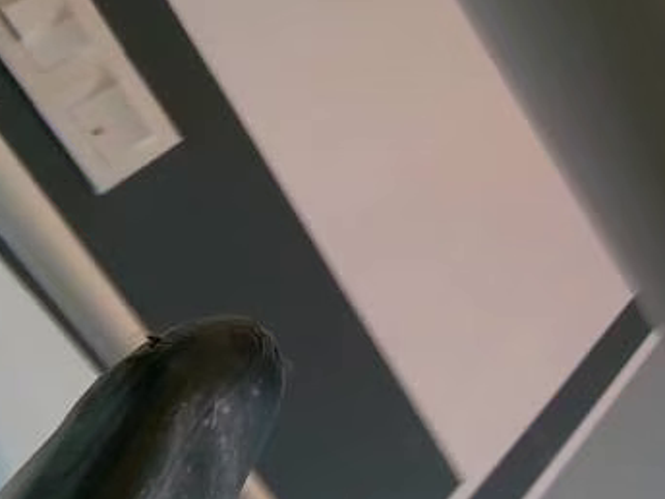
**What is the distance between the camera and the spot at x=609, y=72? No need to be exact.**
89mm

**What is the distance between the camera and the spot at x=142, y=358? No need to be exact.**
77mm

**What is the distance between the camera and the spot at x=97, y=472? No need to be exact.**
66mm

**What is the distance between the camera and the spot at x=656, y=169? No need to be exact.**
92mm

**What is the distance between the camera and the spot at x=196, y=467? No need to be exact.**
76mm

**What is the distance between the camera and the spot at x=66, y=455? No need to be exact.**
67mm

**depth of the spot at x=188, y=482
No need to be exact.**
74mm

